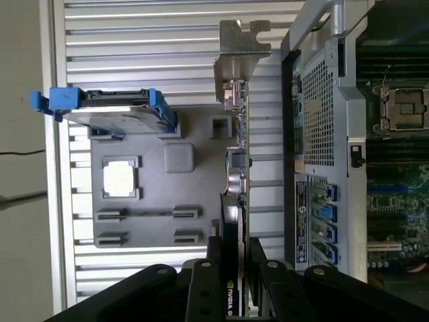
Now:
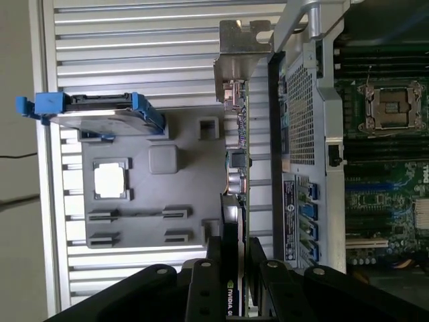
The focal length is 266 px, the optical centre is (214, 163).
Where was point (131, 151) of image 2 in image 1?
[140, 150]
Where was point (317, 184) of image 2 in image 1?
[337, 186]
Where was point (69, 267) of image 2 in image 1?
[76, 266]
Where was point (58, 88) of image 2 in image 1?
[68, 84]
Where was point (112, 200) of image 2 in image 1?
[121, 199]
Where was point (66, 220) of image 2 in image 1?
[74, 218]
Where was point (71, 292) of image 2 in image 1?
[77, 292]
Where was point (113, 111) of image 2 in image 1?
[129, 108]
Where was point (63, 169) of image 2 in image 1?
[71, 166]
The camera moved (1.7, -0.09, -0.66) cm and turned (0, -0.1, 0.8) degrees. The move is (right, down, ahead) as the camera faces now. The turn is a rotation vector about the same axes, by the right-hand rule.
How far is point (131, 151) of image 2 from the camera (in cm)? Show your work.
Same point in image 1: (140, 150)
Lens distortion: small
Without the rotation = (140, 150) rotated by (0, 0.1, -0.8) degrees = (140, 151)
Disparity in x = 140 - 131 = 9 px, too small to triangulate
Depth ≈ 39.7 cm
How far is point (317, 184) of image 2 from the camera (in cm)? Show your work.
Same point in image 1: (337, 186)
Lens distortion: small
Without the rotation = (337, 186) rotated by (0, 0.1, -0.8) degrees = (338, 184)
Disparity in x = 338 - 317 = 21 px
Pixels from centre = 338 - 214 = 124 px
Depth = (focal length * move right - pixels from centre * move ahead) / disparity = (266 * 1.7 - 124 * (-0.66)) / 21 = (452.2 - (-81.84)) / 21 = 534.04 / 21 = 25.4 cm
